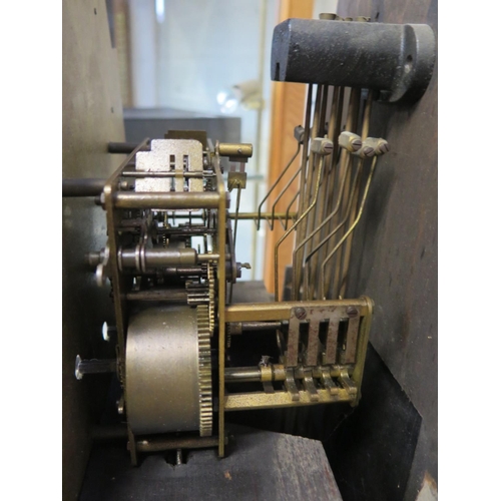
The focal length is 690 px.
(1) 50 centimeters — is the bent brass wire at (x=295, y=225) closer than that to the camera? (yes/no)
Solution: yes
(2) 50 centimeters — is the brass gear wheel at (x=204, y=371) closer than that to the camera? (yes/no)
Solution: yes
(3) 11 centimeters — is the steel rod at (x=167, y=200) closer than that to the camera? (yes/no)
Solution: no
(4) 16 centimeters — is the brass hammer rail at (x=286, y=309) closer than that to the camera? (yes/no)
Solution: no
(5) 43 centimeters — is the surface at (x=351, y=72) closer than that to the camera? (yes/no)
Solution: yes
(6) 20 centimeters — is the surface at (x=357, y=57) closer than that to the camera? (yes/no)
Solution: no
